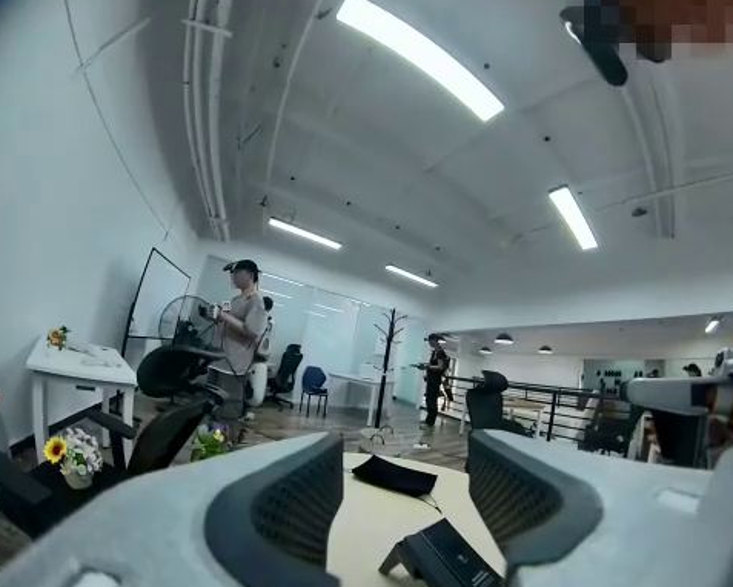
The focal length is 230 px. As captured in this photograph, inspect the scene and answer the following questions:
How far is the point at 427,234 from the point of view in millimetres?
4440

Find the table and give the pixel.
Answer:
(364, 547)

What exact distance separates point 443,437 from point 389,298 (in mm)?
3251

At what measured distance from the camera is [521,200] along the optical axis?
2.85m

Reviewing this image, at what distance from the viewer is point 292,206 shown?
4175 mm

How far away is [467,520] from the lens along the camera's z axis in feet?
1.21

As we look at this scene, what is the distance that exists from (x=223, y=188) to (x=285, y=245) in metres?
1.52

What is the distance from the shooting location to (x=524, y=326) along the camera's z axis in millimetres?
3696

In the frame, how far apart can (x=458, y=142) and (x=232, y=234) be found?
401.1 cm

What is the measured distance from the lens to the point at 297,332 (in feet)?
14.64

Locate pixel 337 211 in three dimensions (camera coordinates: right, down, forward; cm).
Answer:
(-52.5, -143.1, 405.0)

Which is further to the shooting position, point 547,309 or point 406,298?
point 406,298

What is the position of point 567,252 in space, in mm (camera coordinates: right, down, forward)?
(3705, -892, 3376)

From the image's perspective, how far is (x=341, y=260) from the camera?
508.1 cm

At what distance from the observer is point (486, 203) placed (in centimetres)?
317.7

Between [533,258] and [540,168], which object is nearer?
[540,168]

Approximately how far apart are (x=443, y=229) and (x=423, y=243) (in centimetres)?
70.1

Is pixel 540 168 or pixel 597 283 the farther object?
pixel 597 283
